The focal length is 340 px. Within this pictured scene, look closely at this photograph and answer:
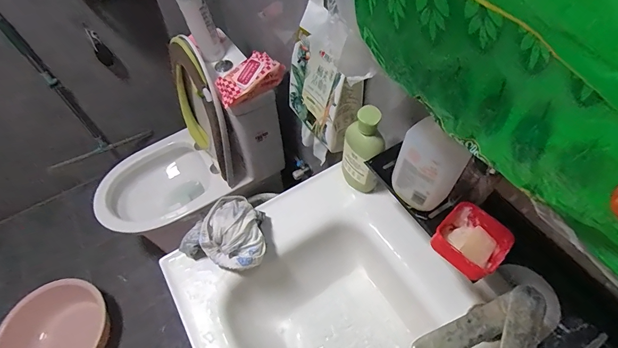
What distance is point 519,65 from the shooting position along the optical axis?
0.197 meters

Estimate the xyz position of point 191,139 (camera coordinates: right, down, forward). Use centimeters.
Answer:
(-46.6, -13.6, 134.0)

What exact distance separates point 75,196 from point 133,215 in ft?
1.115

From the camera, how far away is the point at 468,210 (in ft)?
1.637

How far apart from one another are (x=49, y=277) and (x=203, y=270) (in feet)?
4.211

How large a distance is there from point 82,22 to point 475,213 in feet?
5.143

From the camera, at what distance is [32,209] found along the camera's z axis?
155.3 cm

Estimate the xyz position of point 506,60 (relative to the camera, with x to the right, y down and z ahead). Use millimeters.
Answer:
(118, -68, 202)

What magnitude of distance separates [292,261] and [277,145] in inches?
21.06

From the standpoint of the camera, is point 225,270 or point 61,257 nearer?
point 225,270

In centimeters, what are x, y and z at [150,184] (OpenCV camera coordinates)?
(-66.5, 4.4, 141.5)

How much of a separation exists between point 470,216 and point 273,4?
37.26 inches

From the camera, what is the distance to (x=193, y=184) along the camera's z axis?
145.9 centimetres

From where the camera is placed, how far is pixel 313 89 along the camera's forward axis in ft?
2.442

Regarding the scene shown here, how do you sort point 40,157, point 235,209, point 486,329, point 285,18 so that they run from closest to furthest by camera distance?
1. point 486,329
2. point 235,209
3. point 285,18
4. point 40,157

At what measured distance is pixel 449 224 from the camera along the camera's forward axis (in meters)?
0.501

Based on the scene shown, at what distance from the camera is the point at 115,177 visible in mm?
1198

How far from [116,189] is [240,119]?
0.559m

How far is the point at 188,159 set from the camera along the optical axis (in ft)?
4.571

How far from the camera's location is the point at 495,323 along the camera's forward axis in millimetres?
442

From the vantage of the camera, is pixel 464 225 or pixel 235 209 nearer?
pixel 464 225

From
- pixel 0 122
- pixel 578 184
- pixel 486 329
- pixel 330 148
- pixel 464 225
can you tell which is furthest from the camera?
pixel 0 122

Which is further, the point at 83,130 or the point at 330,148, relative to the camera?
the point at 83,130
